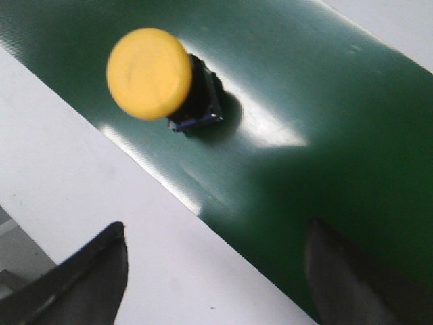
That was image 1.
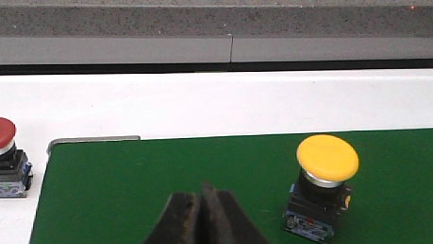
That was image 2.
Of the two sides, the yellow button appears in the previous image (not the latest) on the left.
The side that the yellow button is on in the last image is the right.
